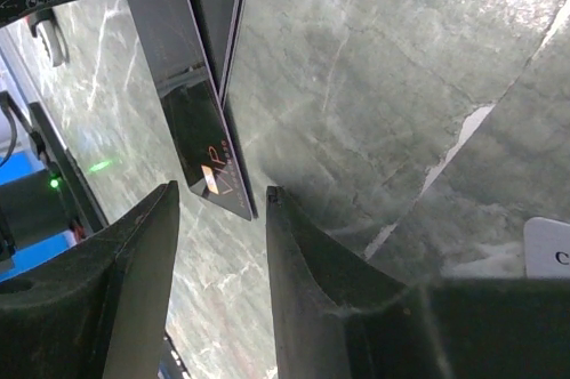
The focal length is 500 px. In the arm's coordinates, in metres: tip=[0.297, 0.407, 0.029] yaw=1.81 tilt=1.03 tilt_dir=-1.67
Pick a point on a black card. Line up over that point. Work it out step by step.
Black card: pixel (161, 9)
Where the gripper would land: (263, 177)
Error right in the picture ≈ -0.054 m
Error up in the picture ≈ 0.040 m
Picture right, in the arm's axes = (cos(yaw), sin(yaw)) = (cos(1.81), sin(1.81)) = (-0.237, 0.972)
Picture up, in the arm's axes = (-sin(yaw), cos(yaw)) = (-0.972, -0.237)
Move = error right × picture right + error up × picture up = -0.054 × (-0.237, 0.972) + 0.040 × (-0.972, -0.237) = (-0.026, -0.062) m
Target = tip + move = (0.297, 0.407) + (-0.026, -0.062) = (0.271, 0.345) m
Length of the move = √((-0.026)² + (-0.062)²) = 0.067 m
Lined up already (within 0.02 m)? 0.067 ≥ 0.02, so no
